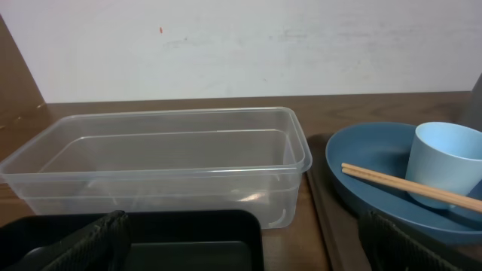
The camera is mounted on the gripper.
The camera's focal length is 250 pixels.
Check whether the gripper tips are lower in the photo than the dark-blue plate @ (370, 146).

yes

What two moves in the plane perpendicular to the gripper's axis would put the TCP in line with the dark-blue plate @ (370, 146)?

0.200m right; 0.109m down

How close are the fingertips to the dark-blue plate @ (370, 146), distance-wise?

roughly 0.349m

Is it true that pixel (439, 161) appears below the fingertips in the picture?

no

